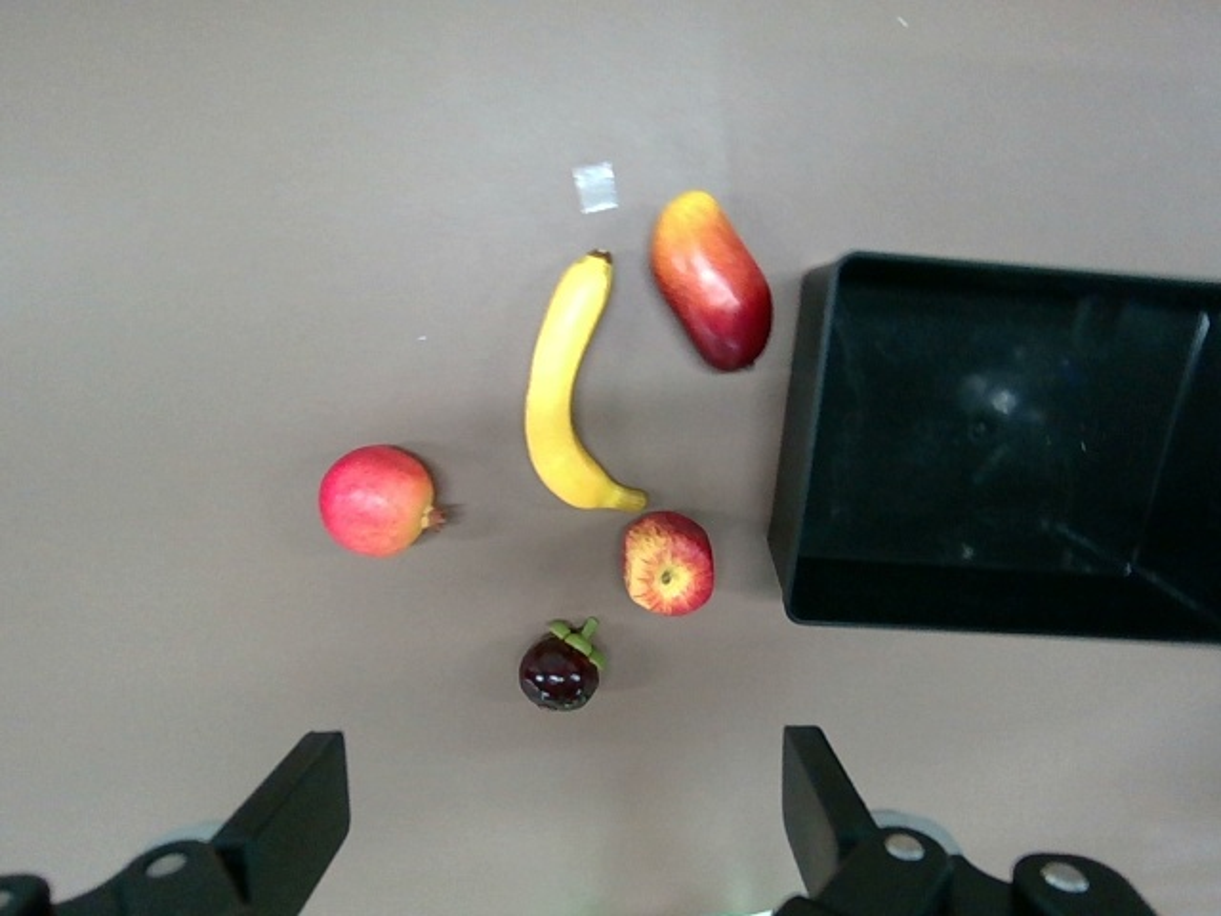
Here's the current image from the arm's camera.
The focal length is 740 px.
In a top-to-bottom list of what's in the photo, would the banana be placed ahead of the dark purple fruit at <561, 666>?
yes
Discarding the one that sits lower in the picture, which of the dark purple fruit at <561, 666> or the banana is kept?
the banana
